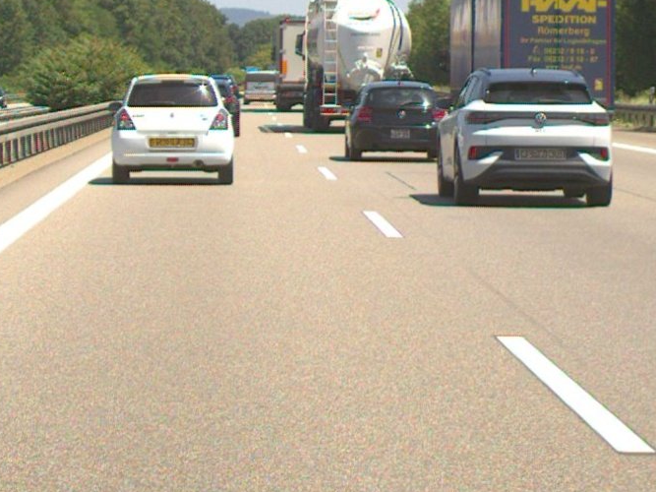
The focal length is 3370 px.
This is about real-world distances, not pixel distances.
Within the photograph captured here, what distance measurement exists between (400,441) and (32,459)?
169 cm

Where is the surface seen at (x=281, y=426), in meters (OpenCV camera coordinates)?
(-0.20, 0.78, 14.76)

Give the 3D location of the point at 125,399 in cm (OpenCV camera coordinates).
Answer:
(-95, 71, 1577)

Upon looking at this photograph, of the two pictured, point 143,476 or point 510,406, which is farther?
point 510,406

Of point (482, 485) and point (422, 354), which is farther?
point (422, 354)

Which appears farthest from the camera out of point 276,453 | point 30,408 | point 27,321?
point 27,321

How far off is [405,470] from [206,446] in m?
1.17

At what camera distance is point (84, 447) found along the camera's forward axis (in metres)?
13.8

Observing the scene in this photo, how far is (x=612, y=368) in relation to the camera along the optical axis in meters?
17.7

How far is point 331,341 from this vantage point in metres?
19.3

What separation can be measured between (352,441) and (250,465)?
1.08m

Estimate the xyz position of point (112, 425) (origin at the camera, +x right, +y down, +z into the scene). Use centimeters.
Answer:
(-94, 78, 1473)

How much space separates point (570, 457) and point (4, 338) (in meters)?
6.40

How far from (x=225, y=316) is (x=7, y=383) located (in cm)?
469

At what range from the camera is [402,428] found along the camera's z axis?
1469 centimetres

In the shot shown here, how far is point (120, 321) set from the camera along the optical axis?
67.5ft

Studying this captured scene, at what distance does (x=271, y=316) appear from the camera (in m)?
21.1

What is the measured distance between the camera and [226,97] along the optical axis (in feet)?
150

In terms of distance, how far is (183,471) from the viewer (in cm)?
1294

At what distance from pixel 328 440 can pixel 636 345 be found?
538 cm

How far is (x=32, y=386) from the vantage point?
16.5 meters

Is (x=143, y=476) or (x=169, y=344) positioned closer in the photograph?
(x=143, y=476)

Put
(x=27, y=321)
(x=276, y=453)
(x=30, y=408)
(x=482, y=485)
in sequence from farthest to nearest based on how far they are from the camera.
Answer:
(x=27, y=321) > (x=30, y=408) > (x=276, y=453) > (x=482, y=485)
